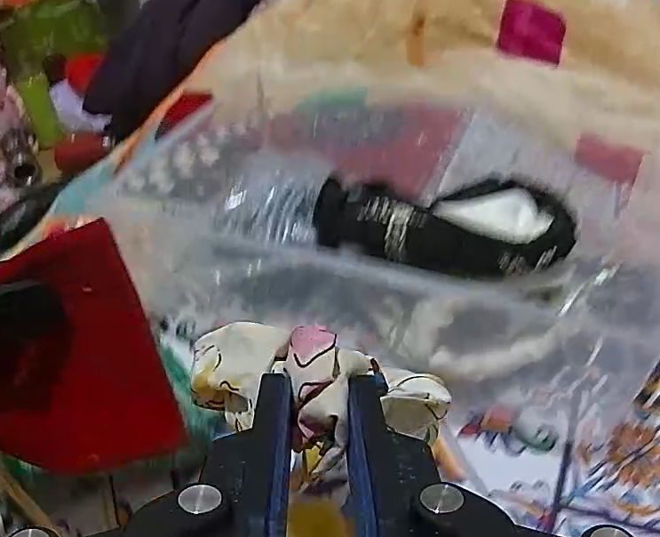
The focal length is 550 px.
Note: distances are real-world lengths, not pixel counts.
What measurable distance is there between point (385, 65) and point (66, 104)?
2.563ft

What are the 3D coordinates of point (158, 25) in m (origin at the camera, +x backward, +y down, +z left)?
(-0.825, -0.407, 0.284)

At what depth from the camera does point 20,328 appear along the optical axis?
0.142 m

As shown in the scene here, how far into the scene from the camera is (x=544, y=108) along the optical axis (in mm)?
535

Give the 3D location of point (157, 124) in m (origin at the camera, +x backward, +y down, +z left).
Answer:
(-0.705, -0.197, 0.234)

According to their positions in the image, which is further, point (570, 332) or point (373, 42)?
point (373, 42)

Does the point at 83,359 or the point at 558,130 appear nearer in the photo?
the point at 83,359

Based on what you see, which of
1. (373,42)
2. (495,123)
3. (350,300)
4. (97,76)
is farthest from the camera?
(97,76)

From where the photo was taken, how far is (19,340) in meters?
0.142

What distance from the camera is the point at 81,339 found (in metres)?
0.155

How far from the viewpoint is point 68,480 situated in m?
0.215

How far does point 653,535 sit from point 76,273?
23.7 centimetres

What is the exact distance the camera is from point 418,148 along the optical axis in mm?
460

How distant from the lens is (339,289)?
0.209 metres

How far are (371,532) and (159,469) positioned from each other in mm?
174

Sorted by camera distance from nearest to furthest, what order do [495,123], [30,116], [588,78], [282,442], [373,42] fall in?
[282,442] < [495,123] < [588,78] < [373,42] < [30,116]

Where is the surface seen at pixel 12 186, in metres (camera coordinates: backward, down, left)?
(-0.902, -0.153, 0.594)

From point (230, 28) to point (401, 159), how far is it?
54.3 centimetres

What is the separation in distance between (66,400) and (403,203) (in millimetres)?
156

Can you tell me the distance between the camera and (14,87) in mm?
1007

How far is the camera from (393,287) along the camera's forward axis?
0.642 ft

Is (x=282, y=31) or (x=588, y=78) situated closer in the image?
(x=588, y=78)
